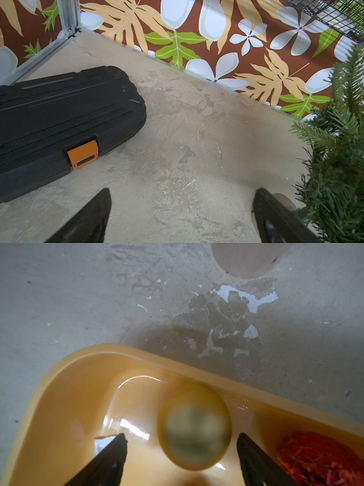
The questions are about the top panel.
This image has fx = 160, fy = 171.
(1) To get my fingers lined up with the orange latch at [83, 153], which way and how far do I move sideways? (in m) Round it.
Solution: 0.14 m left
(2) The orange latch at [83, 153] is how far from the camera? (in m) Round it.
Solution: 0.23 m
